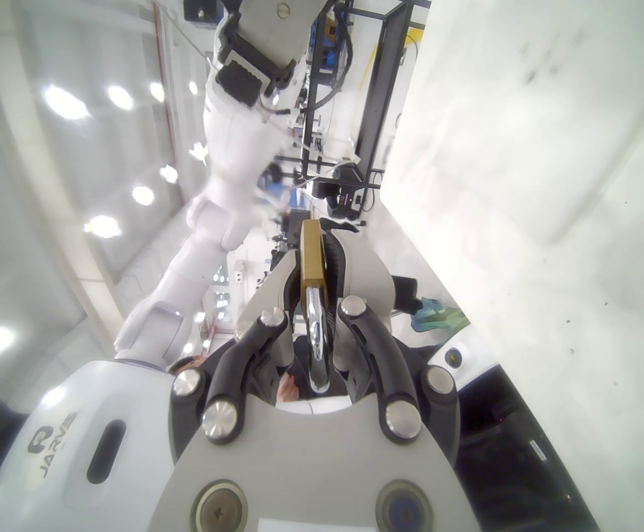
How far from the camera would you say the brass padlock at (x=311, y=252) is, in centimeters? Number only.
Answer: 10.9
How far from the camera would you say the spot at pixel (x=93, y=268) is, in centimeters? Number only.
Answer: 351.8
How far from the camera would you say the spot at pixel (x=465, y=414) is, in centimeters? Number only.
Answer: 60.6
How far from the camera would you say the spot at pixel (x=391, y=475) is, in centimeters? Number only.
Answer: 5.0
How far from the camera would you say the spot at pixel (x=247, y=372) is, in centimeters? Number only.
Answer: 7.1
